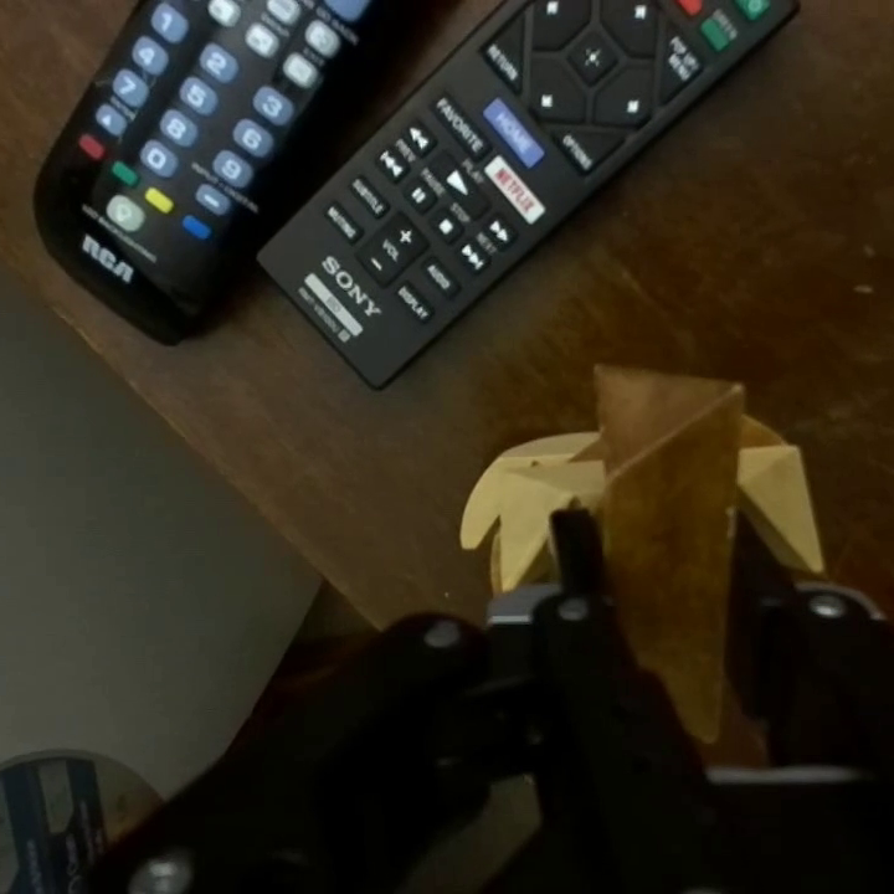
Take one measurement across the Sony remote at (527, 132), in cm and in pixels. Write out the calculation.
Physical size ≈ 4.2 cm
Opposite edges: (455, 52), (586, 198)
Size in pixels = √((586 - 455)² + (198 - 52)²) = 196 px
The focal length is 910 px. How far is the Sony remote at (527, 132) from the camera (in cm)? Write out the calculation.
Distance from the camera = focal length × physical size / size in pixels = 910 × 4.2 / 196 = 19.5 cm
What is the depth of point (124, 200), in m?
0.200
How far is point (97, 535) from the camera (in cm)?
45.3
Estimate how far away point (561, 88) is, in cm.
19.8
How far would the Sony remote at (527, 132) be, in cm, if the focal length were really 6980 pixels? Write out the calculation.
Distance from the camera = focal length × physical size / size in pixels = 6980 × 4.2 / 196 = 149.6 cm
